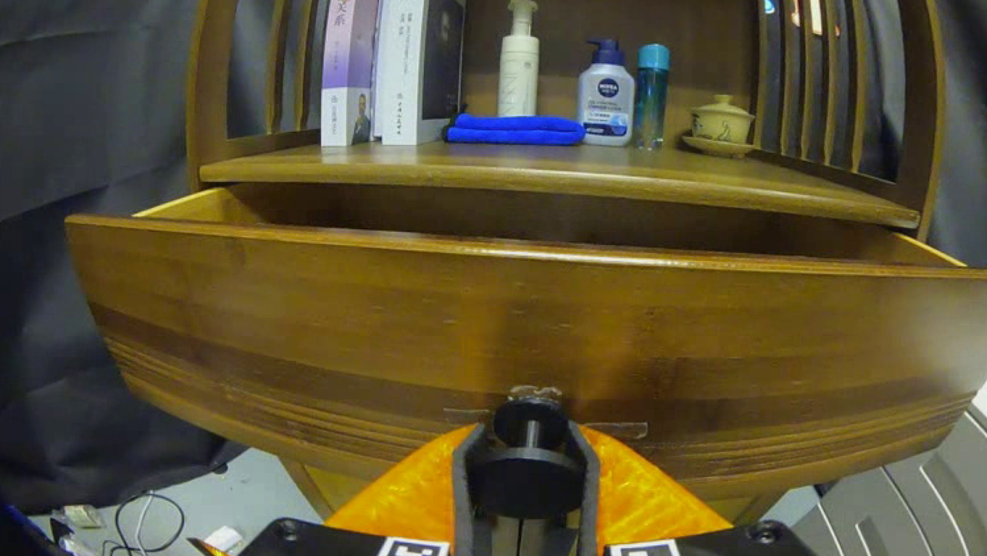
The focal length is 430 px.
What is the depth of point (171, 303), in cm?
15.4
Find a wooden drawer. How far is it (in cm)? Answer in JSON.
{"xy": [325, 315], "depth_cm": 14.6}
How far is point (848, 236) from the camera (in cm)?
26.5
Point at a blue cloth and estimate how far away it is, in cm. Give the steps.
Position in the image: (502, 124)
Edge pixels: (454, 121), (580, 125)
Apparent size = √((580 - 454)² + (125 - 121)²) = 126 px
Real size ≈ 12.5 cm
Distance = focal length · real size / apparent size = 430 · 12.5 / 126 = 42.7 cm
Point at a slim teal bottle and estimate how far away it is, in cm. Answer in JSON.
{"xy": [653, 54], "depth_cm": 42.2}
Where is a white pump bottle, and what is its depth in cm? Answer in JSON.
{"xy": [519, 54], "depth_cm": 42.6}
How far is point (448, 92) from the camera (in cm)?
44.3
